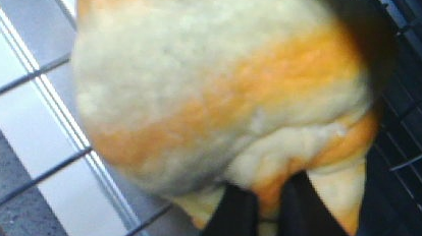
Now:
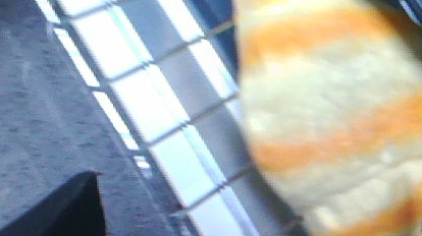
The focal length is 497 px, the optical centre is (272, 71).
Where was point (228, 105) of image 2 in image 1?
hidden
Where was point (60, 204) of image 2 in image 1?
on the gripper
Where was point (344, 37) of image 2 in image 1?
out of view
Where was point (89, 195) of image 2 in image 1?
on the gripper
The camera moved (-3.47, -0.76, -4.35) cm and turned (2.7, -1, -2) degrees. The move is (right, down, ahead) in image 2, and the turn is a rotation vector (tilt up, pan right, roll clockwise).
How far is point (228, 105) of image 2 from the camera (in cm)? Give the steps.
In image 1: hidden, so can't triangulate
Estimated depth ≈ 21.1 cm
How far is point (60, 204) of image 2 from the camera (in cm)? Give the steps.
In image 1: it moves with the camera, so can't triangulate
Estimated depth ≈ 9.6 cm
